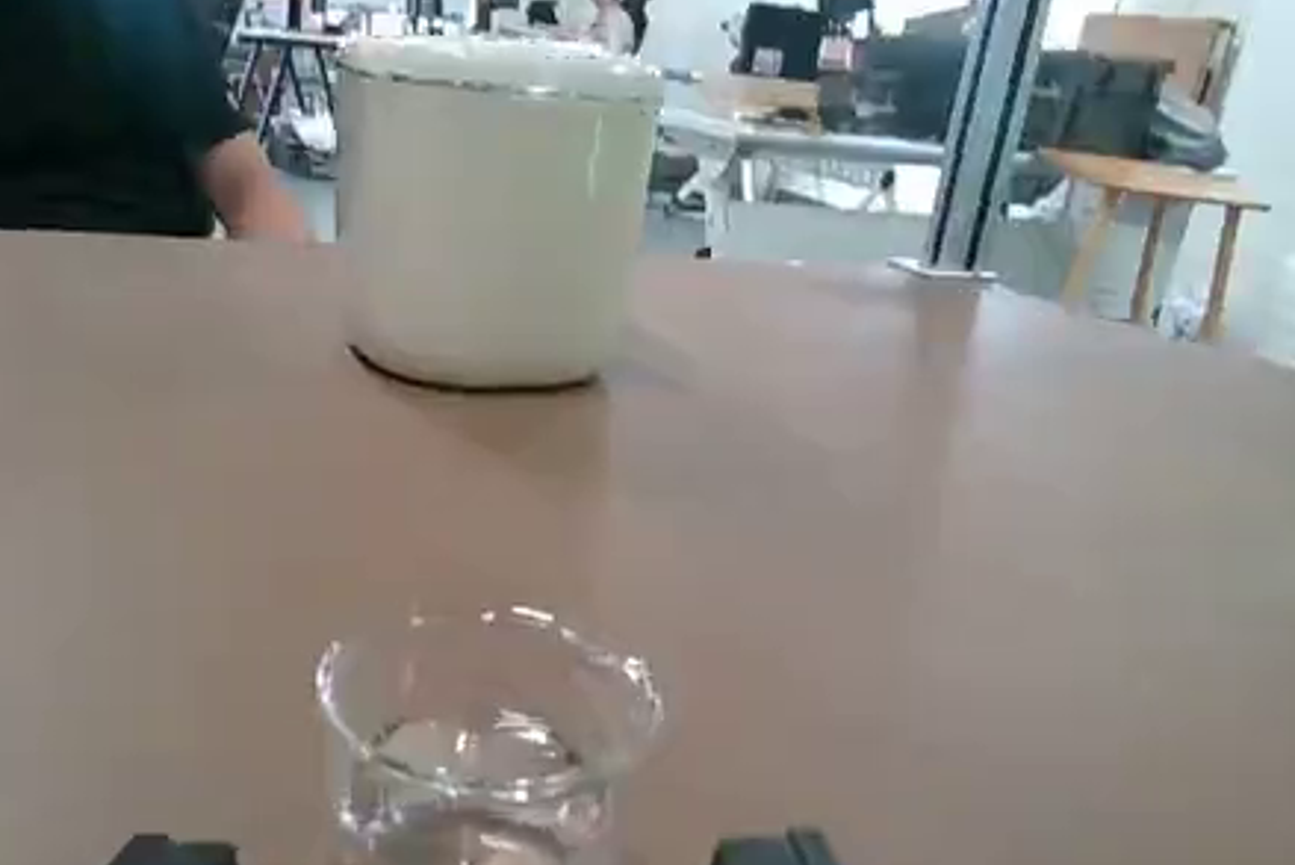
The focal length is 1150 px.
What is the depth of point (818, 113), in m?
2.706
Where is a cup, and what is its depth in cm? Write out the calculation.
Position in the image: (491, 733)
Edges: (335, 850), (615, 844)
Size in pixels = sqrt((615 - 335)**2 + (850 - 844)**2) = 280 px
Real size ~ 4.1 cm
Depth = focal length * real size / size in pixels = 1150 * 4.1 / 280 = 16.8 cm
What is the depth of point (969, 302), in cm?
79.1
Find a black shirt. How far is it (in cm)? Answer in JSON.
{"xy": [57, 101], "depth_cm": 108.5}
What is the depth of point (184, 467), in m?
0.379
